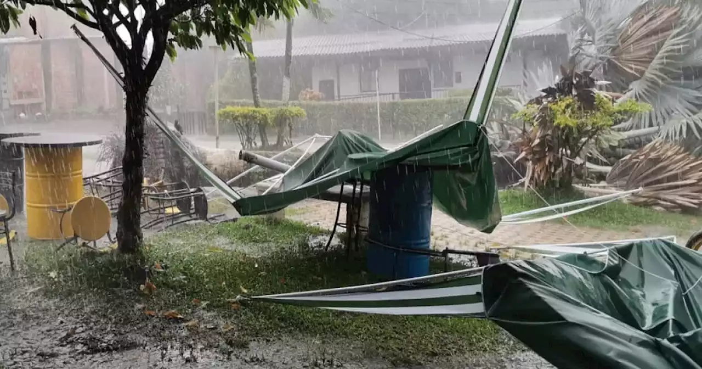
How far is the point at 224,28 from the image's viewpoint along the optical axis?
321 cm

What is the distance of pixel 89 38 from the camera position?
478 centimetres

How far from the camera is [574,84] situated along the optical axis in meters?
6.09

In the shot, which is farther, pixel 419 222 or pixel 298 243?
pixel 298 243

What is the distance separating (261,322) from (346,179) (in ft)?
2.98

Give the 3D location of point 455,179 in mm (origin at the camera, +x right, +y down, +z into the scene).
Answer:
(665, -33, 3502)

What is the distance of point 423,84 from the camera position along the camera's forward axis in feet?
22.3

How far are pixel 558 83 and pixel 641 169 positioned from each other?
1.31 metres

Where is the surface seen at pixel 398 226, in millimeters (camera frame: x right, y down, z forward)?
(289, 252, 3311)

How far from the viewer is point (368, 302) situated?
6.77 feet

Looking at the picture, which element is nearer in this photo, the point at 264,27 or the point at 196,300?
the point at 196,300

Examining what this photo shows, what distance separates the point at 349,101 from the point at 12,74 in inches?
144

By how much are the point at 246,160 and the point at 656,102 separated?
4.89 meters

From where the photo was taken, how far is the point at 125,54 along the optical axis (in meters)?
3.13

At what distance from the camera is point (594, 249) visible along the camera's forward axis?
2.61 meters

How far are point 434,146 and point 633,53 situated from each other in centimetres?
470

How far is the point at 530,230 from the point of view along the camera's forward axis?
5.07 m

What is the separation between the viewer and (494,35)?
3.33 metres

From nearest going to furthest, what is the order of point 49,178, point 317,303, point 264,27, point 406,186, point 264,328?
1. point 317,303
2. point 264,328
3. point 406,186
4. point 49,178
5. point 264,27

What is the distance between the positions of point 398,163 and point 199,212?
2.60 meters

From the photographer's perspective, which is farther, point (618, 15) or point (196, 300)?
point (618, 15)

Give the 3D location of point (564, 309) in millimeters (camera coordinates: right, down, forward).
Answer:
(563, 330, 1449)

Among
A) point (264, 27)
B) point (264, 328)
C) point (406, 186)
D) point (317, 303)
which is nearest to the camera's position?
point (317, 303)
